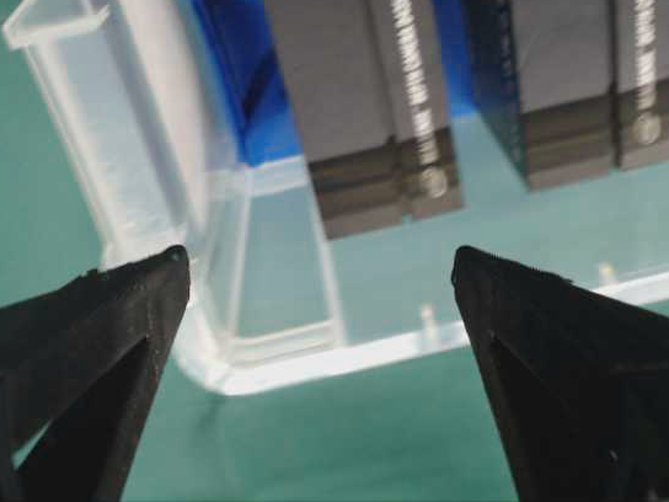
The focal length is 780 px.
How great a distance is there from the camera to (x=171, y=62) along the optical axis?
272 millimetres

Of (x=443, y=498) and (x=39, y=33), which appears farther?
(x=443, y=498)

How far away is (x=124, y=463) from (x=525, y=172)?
202 mm

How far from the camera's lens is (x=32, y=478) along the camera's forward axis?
124mm

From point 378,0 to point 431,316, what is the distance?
105 millimetres

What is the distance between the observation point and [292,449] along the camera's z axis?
48.8cm

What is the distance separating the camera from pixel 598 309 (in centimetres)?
11.8

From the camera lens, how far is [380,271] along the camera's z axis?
289 mm

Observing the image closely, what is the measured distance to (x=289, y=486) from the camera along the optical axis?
0.503 meters

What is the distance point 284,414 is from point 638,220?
10.35 inches

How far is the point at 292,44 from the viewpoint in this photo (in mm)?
258

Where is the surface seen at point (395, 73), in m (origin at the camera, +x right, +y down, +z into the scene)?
(0.021, -0.060, 0.266)

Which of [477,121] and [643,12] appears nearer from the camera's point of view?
[643,12]

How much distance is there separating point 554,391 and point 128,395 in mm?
71

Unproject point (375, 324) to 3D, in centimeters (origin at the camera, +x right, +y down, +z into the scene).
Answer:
(1.4, 2.5, 26.6)

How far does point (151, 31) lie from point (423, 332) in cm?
13.4

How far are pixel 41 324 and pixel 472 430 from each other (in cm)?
41.4

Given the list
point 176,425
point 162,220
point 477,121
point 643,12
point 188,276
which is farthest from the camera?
point 176,425

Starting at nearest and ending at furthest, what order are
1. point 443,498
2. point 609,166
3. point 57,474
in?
point 57,474 < point 609,166 < point 443,498

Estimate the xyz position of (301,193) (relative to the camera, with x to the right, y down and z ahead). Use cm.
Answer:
(-1.5, -2.6, 34.8)

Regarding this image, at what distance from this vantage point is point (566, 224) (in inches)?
11.24

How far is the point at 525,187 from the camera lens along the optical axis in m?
0.306
